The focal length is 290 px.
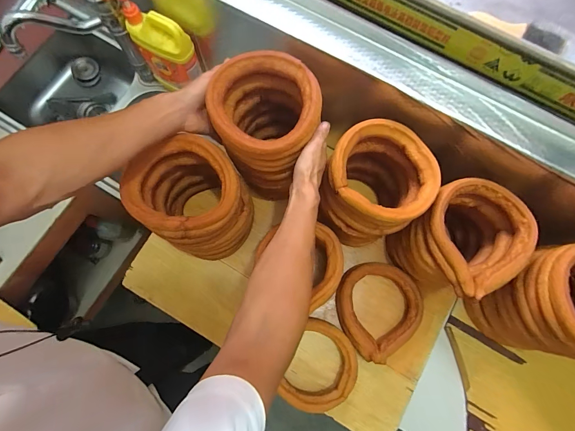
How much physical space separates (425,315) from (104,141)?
75.2 centimetres

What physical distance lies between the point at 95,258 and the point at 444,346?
1.187m

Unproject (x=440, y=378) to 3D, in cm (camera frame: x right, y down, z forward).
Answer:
(36.6, 39.0, 70.0)

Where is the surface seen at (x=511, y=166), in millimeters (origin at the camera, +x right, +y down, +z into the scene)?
(404, -88, 529)

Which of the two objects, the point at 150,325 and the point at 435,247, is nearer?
the point at 435,247

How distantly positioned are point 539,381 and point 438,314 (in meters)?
0.280

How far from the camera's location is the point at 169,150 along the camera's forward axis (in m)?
0.531

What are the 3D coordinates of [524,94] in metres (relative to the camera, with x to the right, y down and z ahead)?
(0.386, -0.196, 0.476)

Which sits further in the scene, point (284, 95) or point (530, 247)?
point (284, 95)

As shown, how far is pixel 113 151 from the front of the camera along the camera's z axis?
0.407 m

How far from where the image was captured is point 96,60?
41.97 inches

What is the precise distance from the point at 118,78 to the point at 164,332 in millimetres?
922

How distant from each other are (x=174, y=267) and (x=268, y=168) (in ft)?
1.223

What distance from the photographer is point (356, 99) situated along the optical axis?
2.161ft

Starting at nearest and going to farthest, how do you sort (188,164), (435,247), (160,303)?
(435,247) → (188,164) → (160,303)

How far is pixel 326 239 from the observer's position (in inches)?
24.00

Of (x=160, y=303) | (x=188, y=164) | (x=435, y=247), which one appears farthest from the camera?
(x=160, y=303)

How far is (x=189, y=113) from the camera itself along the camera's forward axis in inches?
19.93

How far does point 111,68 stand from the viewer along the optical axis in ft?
3.541

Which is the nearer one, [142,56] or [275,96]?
[275,96]

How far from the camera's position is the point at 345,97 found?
66.8 cm

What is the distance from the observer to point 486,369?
2.267 feet

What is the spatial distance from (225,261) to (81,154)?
416 mm
